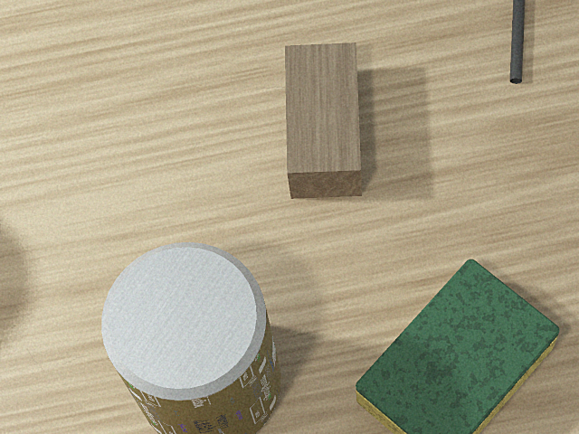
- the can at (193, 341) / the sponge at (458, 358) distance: 146mm
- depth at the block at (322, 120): 747mm
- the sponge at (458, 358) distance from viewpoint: 698mm
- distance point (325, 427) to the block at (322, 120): 159mm
